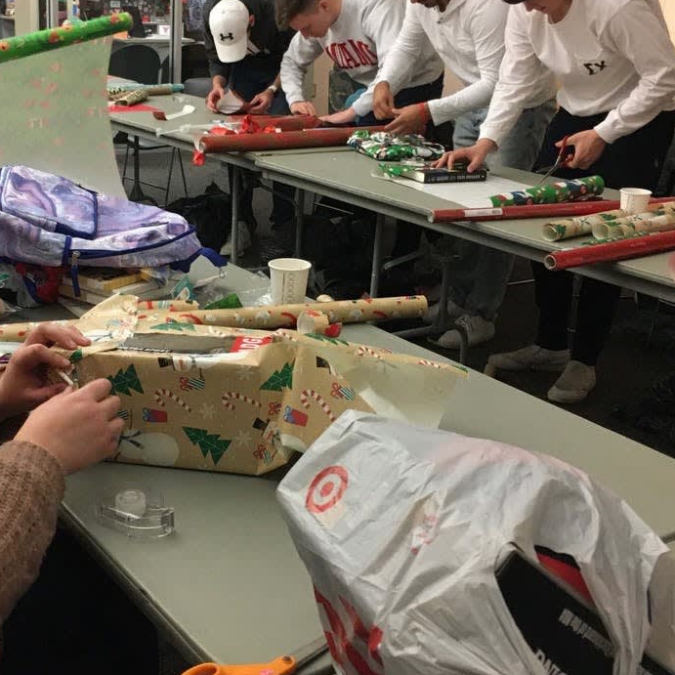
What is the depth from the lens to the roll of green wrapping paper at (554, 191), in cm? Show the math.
Edge pixels: (490, 202), (604, 186)
Real size parallel to the image plane ≈ 31.9 cm
Size in pixels = √((604 - 490)² + (202 - 186)²) = 115 px
Focal length ≈ 890 px
Depth = focal length · real size / size in pixels = 890 · 31.9 / 115 = 246.9 cm
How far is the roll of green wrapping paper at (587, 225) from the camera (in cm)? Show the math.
Edge pixels: (543, 231), (626, 214)
Real size parallel to the image plane ≈ 20.5 cm
Size in pixels = √((626 - 543)² + (231 - 214)²) = 85 px
Depth = focal length · real size / size in pixels = 890 · 20.5 / 85 = 214.6 cm
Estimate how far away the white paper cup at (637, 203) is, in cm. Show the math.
Edge pixels: (619, 200), (651, 200)
Real size parallel to the image plane ≈ 8.0 cm
Size in pixels = 651 - 619 = 32 px
Depth = focal length · real size / size in pixels = 890 · 8.0 / 32 = 222.5 cm
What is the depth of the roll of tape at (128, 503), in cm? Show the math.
Edge pixels: (114, 503), (147, 503)
Real size parallel to the image plane ≈ 4.2 cm
Size in pixels = 147 - 114 = 33 px
Depth = focal length · real size / size in pixels = 890 · 4.2 / 33 = 113.3 cm
